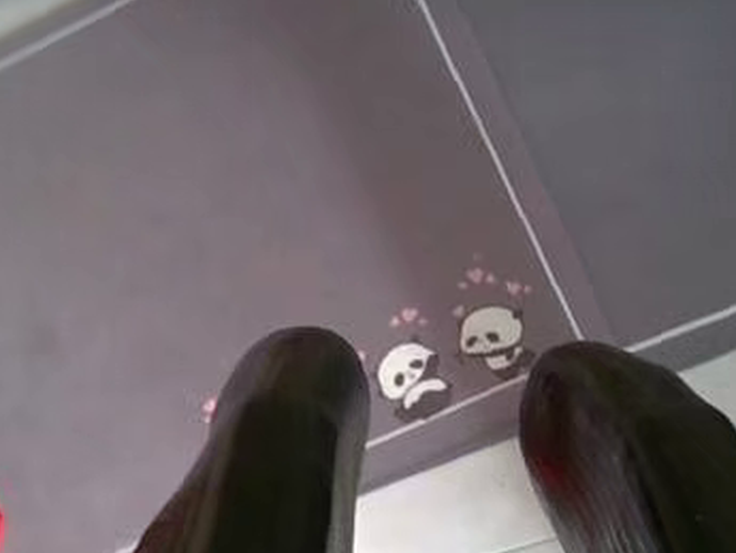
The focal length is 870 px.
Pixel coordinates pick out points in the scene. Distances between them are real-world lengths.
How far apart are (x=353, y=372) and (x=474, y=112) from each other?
1.933 feet

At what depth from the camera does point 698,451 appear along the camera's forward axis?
0.224 feet

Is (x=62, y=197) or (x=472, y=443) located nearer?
(x=472, y=443)

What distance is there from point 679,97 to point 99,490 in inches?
21.16

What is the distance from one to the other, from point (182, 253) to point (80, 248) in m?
0.087

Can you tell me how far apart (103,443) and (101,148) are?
237 millimetres

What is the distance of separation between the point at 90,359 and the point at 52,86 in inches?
9.03

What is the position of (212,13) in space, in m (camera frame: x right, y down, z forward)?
(-0.125, -0.212, 0.710)

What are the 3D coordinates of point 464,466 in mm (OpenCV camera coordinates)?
(71, 140, 630)

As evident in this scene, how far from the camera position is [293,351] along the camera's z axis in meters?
0.092

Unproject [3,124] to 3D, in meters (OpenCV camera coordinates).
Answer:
(-0.302, -0.125, 0.729)

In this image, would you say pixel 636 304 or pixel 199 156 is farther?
pixel 199 156

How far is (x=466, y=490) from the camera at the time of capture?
62.8cm

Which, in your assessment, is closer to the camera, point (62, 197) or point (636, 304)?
point (636, 304)

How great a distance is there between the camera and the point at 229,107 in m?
0.696

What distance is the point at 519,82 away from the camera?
2.167 feet

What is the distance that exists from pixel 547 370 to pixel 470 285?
55.1 centimetres

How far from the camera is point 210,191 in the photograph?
690 millimetres

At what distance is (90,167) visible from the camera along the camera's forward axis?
2.331 ft

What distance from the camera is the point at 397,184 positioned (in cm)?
66.4

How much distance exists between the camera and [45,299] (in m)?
0.702
